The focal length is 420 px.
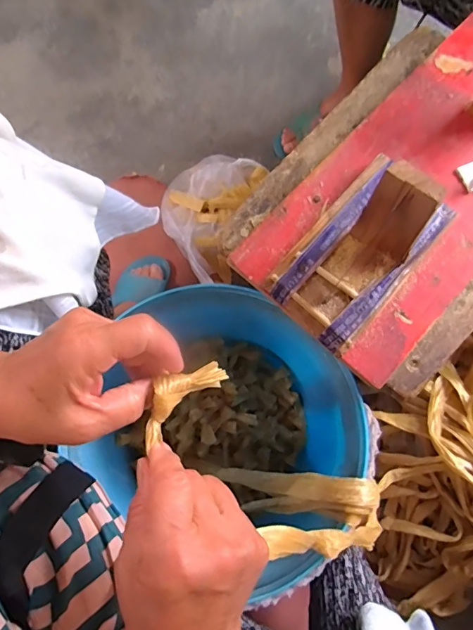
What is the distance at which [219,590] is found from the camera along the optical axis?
216mm

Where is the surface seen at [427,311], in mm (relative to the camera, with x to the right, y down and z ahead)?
(163, -3, 358)

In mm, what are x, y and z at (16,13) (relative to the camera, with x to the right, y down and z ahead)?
(-513, -703, 980)

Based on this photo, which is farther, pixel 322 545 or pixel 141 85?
pixel 141 85

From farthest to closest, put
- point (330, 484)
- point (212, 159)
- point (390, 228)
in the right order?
point (212, 159)
point (330, 484)
point (390, 228)

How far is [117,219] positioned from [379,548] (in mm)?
647

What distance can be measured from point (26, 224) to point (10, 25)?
86.1 centimetres

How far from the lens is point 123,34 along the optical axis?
985 mm

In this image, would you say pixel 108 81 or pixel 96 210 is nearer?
pixel 96 210

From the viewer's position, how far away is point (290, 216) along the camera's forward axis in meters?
0.376

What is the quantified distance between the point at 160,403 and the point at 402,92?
1.223 ft

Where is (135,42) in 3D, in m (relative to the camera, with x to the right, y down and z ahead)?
(-0.236, -0.638, 0.984)

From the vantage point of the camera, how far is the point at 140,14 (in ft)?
3.292

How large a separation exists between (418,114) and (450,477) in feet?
1.657

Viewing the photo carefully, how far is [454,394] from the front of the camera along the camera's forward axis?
639 mm

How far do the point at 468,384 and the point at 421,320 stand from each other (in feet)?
1.184

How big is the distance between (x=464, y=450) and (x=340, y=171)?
443 millimetres

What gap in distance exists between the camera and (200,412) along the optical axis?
0.568 metres

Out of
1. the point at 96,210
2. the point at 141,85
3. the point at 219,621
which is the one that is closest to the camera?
the point at 219,621

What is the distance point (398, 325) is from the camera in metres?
0.353

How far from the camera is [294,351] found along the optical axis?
0.617 m

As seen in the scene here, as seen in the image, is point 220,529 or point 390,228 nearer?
point 220,529

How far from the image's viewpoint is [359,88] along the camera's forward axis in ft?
1.398
